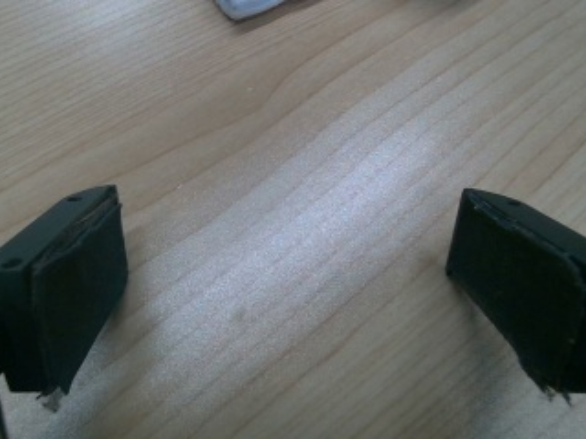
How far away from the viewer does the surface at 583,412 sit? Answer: around 0.097 meters
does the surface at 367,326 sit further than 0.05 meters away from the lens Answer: yes
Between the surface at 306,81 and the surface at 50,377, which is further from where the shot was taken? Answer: the surface at 306,81
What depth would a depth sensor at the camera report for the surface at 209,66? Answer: around 0.128 meters
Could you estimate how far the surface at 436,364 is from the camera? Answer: around 0.098 meters
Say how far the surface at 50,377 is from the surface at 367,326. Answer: around 0.069 meters
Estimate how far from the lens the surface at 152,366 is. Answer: around 0.090 meters
